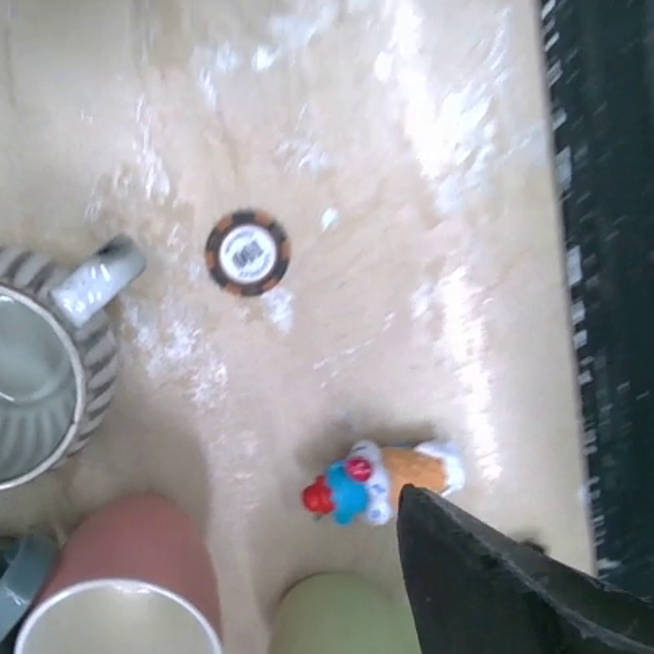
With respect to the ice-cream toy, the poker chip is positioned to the left in the frame.
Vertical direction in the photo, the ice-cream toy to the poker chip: up.
